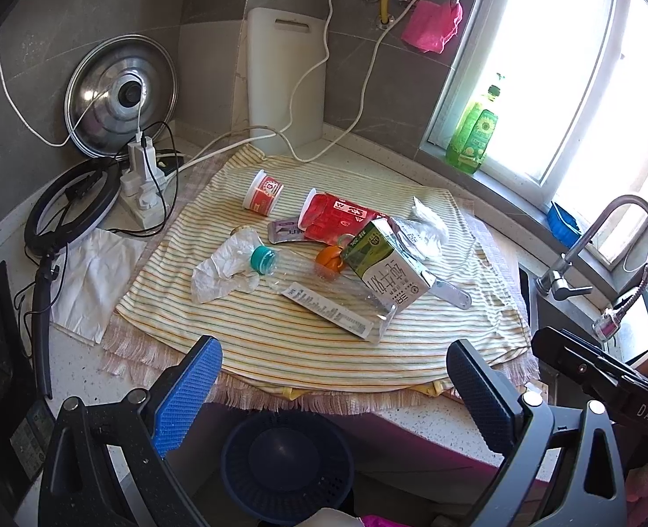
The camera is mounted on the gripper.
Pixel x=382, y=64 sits 521mm from the camera.
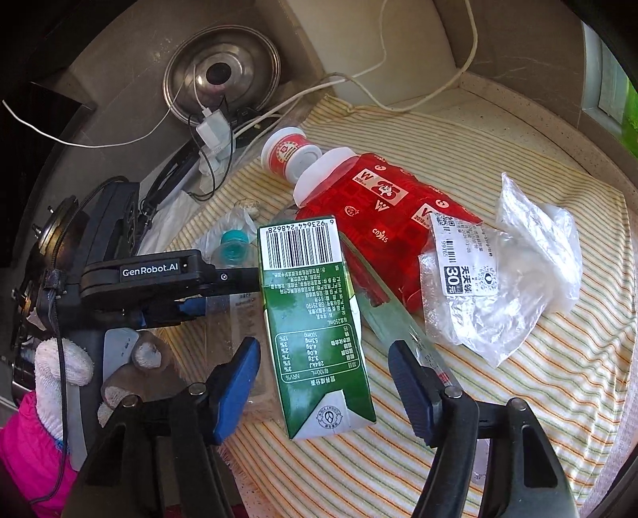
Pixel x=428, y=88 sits 322mm from the camera.
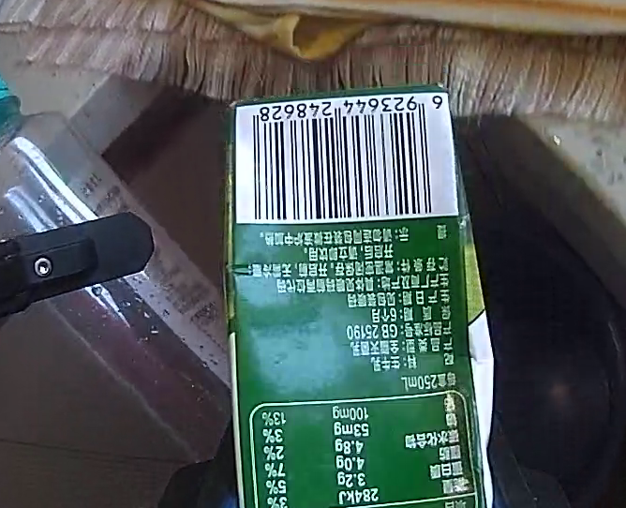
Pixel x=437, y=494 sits 85mm from the camera.
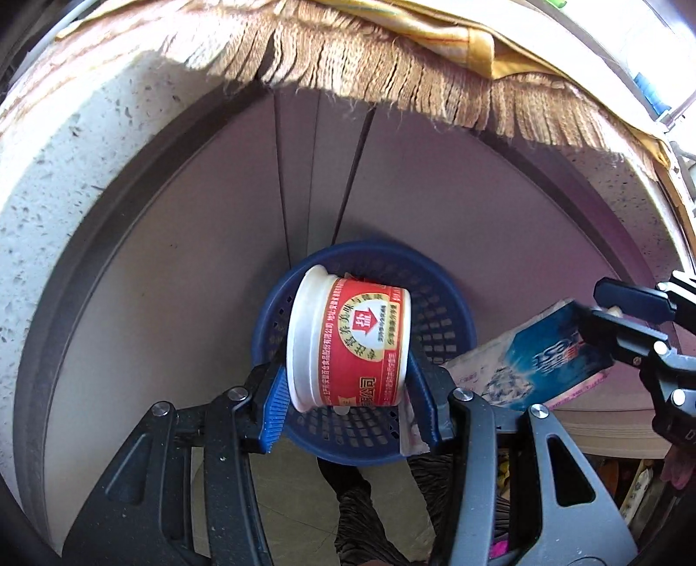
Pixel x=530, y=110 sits 72mm from the camera.
